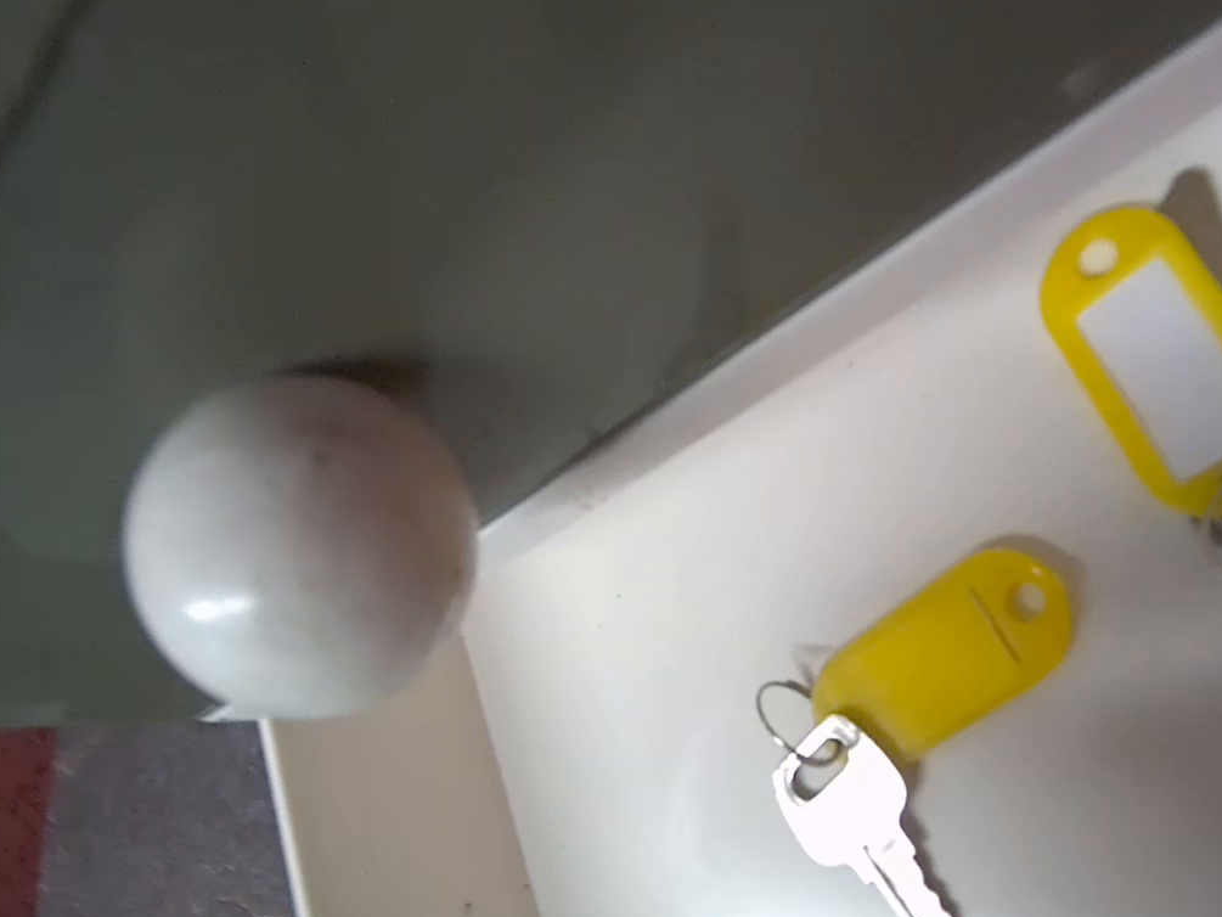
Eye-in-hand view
<question>If the robot picked up the yellow-tagged key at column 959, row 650 and carried it to the white knob, would that object end up farther from the camera or closer to it than where it started?
A: closer B: farther</question>
<answer>A: closer</answer>
<question>Which horizontal direction in the frame leads the yellow-tagged key to the white knob?
A: right B: left</question>
<answer>B: left</answer>
